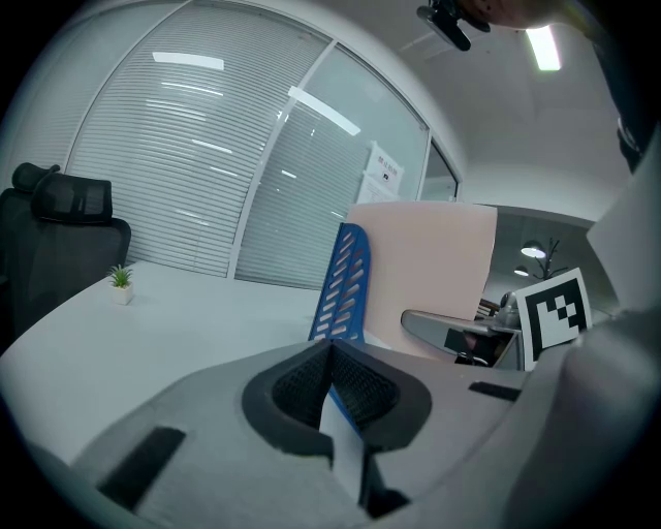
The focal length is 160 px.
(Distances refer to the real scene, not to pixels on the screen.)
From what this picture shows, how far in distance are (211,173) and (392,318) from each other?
79.4cm

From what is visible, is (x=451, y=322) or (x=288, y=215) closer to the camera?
(x=451, y=322)

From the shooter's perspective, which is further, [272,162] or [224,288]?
[272,162]

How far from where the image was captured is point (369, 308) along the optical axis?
224 millimetres

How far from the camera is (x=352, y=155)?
2.564 ft

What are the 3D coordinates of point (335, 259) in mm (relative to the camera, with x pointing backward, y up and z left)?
(-300, 7, -8)

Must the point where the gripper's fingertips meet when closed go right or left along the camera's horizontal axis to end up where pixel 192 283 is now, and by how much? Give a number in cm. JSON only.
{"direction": "left", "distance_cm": 51.4}

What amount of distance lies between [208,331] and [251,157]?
680mm

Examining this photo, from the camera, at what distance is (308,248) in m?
0.800

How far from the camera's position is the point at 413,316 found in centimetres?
15.2

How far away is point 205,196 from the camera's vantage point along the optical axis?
1.679ft

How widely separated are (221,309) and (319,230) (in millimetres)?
577

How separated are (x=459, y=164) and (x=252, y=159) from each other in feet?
7.590

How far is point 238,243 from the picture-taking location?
613 mm

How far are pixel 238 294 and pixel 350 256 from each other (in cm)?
47.2

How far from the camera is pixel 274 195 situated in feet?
2.151

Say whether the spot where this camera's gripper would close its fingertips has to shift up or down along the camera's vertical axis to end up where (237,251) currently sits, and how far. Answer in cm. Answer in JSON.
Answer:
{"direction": "up", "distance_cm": 10.6}

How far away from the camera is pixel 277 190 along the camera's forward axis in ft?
2.152

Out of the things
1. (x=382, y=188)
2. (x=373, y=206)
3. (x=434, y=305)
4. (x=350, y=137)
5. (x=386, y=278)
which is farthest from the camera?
(x=382, y=188)

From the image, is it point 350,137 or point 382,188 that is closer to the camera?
point 350,137

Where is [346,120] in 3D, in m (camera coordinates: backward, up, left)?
(-0.705, 0.825, -0.090)

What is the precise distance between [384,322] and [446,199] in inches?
83.05

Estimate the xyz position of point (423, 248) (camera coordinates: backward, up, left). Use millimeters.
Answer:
(-178, 19, -117)

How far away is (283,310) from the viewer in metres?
0.528

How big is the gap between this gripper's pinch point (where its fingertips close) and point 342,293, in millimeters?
157

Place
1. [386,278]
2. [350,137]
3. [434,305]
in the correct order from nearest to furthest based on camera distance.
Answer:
[434,305] < [386,278] < [350,137]

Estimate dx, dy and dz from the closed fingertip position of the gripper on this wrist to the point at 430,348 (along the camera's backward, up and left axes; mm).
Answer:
(-32, -40, -101)
